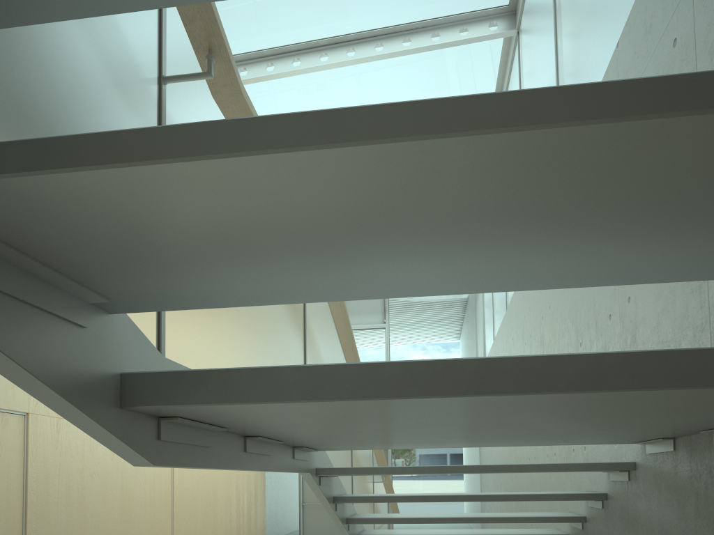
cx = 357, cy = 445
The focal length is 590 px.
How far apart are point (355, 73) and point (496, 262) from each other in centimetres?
728

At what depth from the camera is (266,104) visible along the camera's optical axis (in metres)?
7.33

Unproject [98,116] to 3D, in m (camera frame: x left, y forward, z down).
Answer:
(0.49, 1.12, -0.62)

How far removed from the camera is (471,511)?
1260 centimetres

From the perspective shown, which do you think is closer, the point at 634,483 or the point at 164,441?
the point at 164,441

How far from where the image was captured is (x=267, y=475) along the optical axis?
13.2m

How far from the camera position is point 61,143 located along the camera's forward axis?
23.7 inches

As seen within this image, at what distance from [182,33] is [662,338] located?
2.00 meters

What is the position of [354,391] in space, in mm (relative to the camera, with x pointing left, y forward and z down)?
(4, 1071, -96)

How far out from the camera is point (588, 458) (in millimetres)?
3591

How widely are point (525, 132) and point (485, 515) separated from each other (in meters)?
3.51

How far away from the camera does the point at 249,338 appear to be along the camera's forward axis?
2010mm

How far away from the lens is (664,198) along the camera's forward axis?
68cm

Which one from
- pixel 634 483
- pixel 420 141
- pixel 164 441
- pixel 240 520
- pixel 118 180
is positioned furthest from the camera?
pixel 240 520

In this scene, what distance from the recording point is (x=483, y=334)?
11.1m

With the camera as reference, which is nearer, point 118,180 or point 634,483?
point 118,180

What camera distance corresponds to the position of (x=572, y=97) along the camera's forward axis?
0.53m

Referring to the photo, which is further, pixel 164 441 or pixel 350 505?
pixel 350 505

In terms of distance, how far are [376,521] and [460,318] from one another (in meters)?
9.81

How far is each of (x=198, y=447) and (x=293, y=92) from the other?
7099mm

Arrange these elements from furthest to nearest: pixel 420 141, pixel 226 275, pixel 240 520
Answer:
pixel 240 520, pixel 226 275, pixel 420 141

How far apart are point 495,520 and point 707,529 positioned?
177cm

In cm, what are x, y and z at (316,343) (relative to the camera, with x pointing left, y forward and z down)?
(21, 316, -54)
